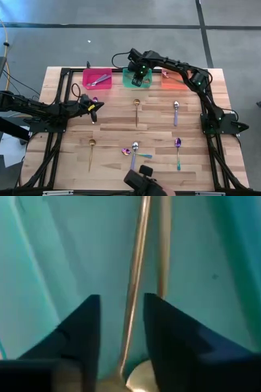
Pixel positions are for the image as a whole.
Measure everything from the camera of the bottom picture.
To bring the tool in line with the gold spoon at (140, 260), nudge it right.
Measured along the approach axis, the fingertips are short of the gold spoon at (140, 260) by 2.2 in.
